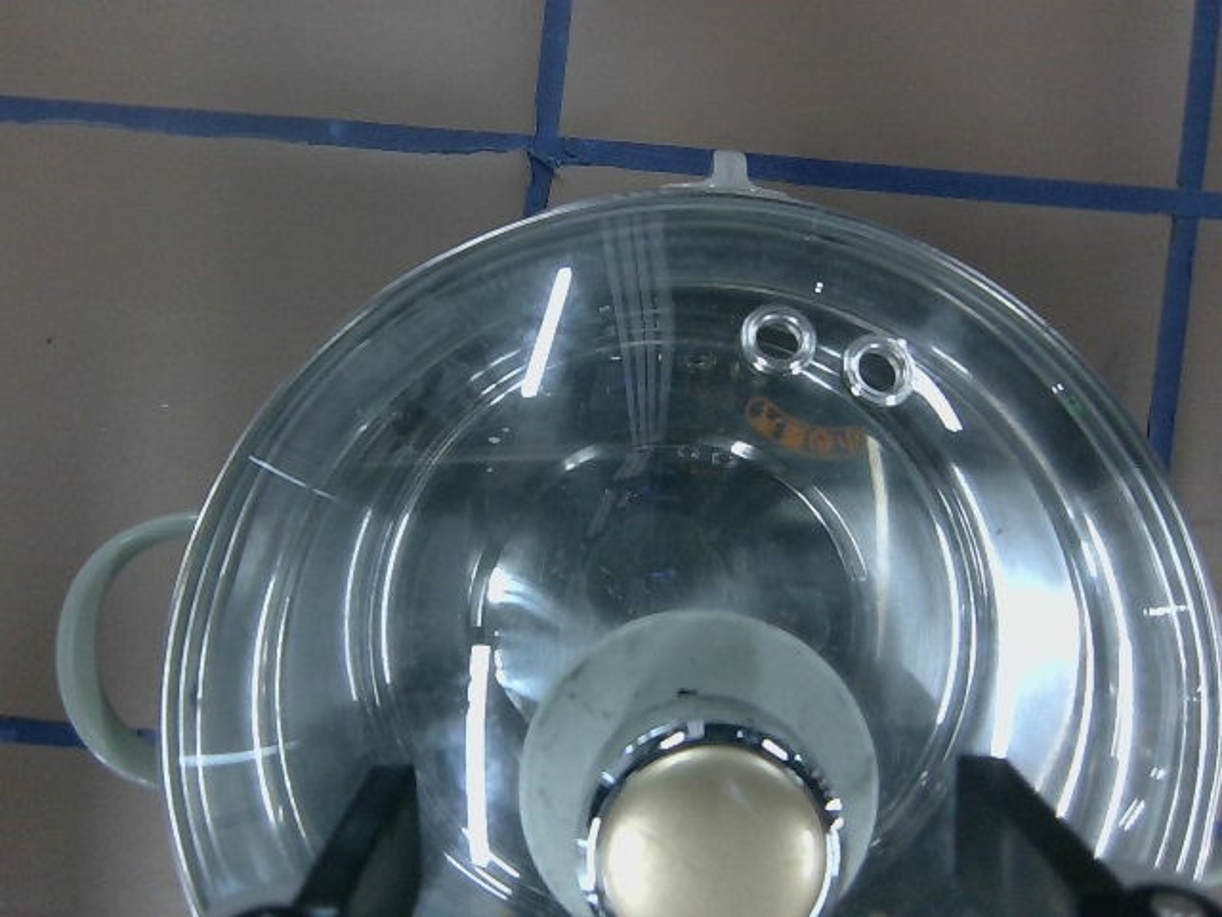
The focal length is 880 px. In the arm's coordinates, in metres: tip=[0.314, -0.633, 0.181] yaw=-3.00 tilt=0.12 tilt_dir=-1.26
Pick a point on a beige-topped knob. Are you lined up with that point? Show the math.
Beige-topped knob: pixel (716, 841)
Spot straight below the gripper: (682, 784)
Gap right in the picture ≈ 0.005 m
Gap up in the picture ≈ -0.004 m
Picture right, in the arm's axes = (cos(yaw), sin(yaw)) = (cos(-3.00), sin(-3.00)) = (-0.990, -0.141)
Picture up, in the arm's axes = (-sin(yaw), cos(yaw)) = (0.141, -0.990)
Move = gap right × picture right + gap up × picture up = 0.005 × (-0.990, -0.141) + (-0.004) × (0.141, -0.990) = (-0.006, 0.003) m
Goal = tip + move = (0.314, -0.633) + (-0.006, 0.003) = (0.308, -0.630) m
Length of the move = √((-0.006)² + 0.003²) = 0.007 m
Lined up (within 0.02 m)? 0.007 < 0.02, so yes
